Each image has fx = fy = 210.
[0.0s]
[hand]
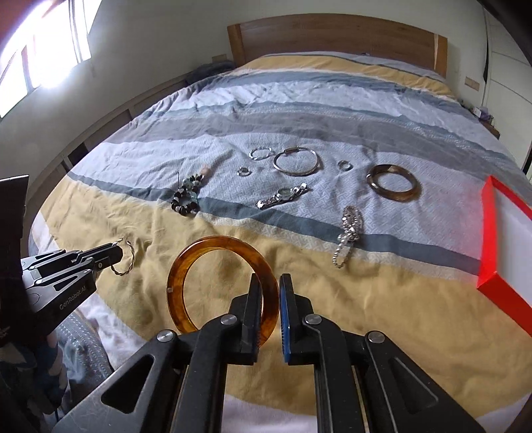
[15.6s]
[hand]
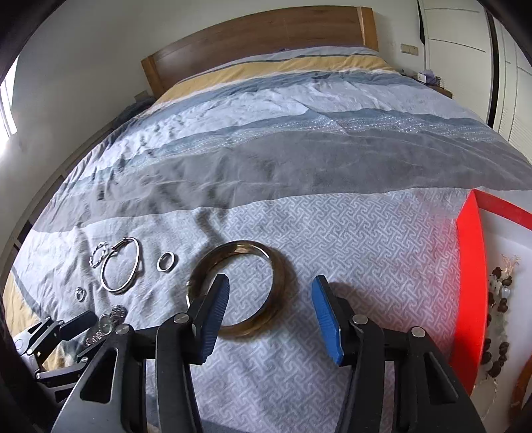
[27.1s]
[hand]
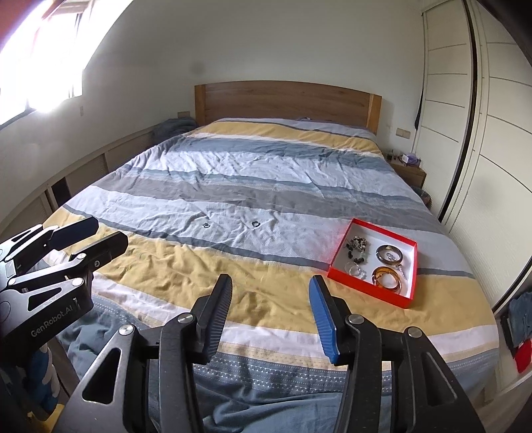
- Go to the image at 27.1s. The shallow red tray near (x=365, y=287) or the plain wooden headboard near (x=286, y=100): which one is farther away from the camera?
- The plain wooden headboard
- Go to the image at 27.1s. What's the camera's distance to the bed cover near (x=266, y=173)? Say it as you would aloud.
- Ninety centimetres
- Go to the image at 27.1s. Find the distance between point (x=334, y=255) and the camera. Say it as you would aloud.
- Forty-four centimetres
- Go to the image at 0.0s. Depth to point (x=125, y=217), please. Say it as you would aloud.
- Twenty-seven centimetres
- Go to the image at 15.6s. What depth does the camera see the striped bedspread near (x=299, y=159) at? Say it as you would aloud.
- Twenty-three centimetres
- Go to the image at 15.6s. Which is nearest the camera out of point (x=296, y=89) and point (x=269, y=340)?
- Point (x=269, y=340)
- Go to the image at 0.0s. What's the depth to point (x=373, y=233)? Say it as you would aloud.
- Twenty centimetres
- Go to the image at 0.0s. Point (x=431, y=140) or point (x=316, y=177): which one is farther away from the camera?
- Point (x=431, y=140)
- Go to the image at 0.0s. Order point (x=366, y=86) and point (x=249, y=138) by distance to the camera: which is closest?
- Point (x=249, y=138)
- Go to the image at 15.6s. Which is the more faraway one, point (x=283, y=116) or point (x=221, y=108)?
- Point (x=221, y=108)
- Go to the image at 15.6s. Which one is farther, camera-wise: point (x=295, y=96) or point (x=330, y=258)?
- Point (x=295, y=96)
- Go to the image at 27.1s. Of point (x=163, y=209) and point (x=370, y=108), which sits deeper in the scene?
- Point (x=370, y=108)
